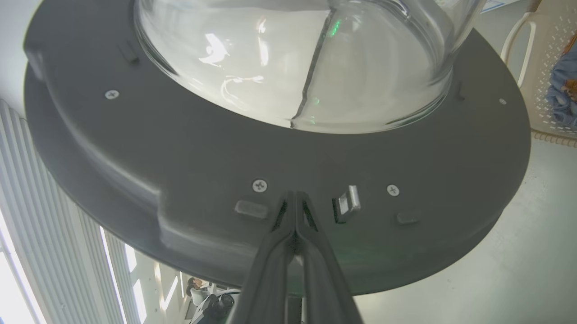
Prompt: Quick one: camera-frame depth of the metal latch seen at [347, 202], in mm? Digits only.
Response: 107

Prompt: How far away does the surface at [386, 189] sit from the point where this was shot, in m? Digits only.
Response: 0.12

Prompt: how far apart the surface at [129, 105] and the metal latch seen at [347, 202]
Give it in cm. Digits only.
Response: 12

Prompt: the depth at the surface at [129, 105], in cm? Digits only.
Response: 11

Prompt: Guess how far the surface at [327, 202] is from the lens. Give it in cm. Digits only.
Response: 11

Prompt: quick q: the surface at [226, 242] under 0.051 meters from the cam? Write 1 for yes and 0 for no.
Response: 0

